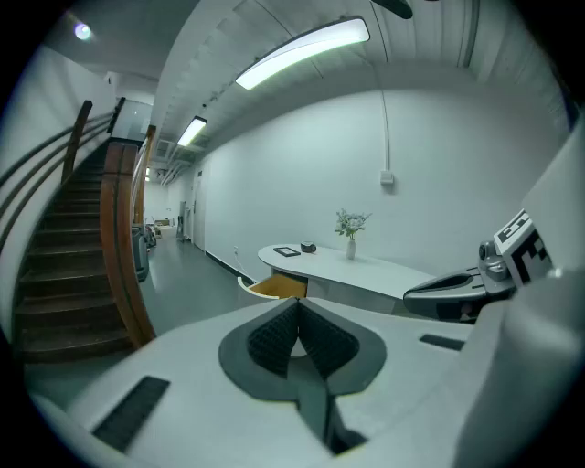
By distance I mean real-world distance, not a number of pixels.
**Question:** What is the distance between the spot at x=307, y=263 and the spot at x=305, y=207, measured point to point?
**Answer:** 2.1ft.

**Question:** Is the spot at x=190, y=250 in excess of 7ft from the lens? (Y/N)
**Answer:** Y.

**Question:** Tell me how far into the scene the spot at x=242, y=238 sits, measured from the camera.
**Answer:** 5.9ft.

**Question:** What is the distance between the camera and the spot at x=277, y=222?
**Answer:** 4.7ft.

**Question:** What distance separates the spot at x=339, y=145 from the spot at x=190, y=250?
**Answer:** 11.0ft.

**Question:** distance camera the spot at x=307, y=263
**Answer:** 2.4ft.

